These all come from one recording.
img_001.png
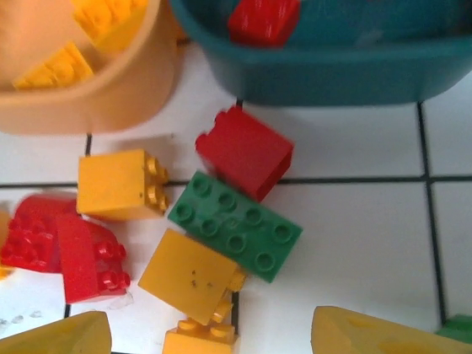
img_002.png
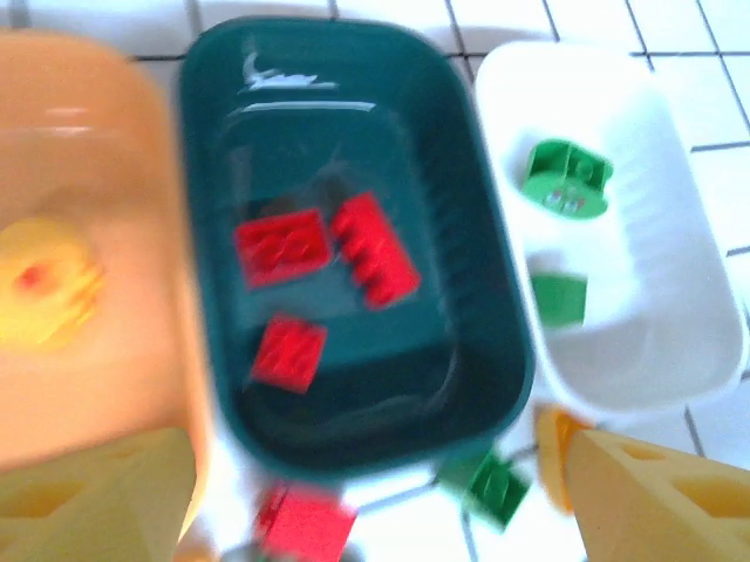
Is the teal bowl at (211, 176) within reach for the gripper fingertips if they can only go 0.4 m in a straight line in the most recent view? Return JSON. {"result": true}
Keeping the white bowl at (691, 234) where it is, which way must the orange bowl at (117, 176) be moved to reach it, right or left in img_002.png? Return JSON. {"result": "right"}
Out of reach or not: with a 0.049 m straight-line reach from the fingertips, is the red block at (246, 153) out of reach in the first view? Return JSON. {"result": true}
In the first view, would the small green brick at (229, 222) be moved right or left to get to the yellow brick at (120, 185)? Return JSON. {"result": "left"}
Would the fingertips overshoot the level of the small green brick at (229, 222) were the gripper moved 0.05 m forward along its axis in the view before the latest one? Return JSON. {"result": false}
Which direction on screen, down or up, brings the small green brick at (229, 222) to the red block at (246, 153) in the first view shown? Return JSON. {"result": "up"}
